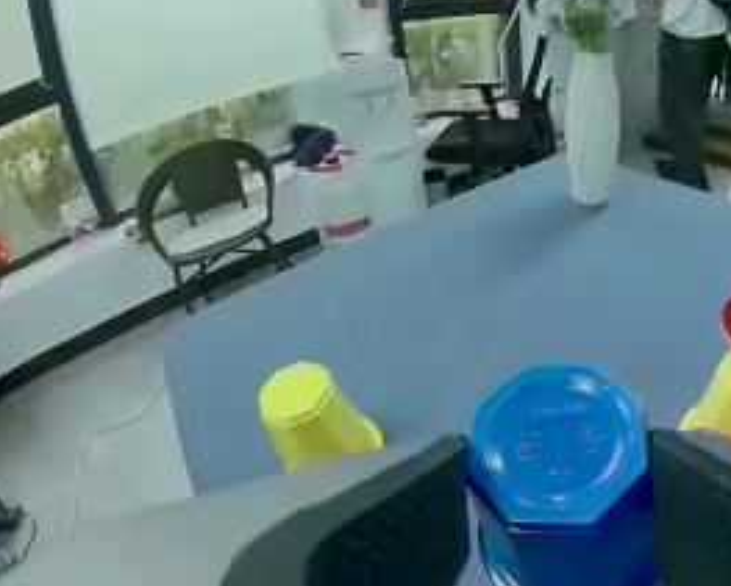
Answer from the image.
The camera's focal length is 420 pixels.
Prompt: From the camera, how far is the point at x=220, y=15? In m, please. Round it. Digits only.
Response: 1.9

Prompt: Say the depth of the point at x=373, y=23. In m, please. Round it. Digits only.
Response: 1.7

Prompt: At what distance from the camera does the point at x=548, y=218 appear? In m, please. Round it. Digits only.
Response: 0.5

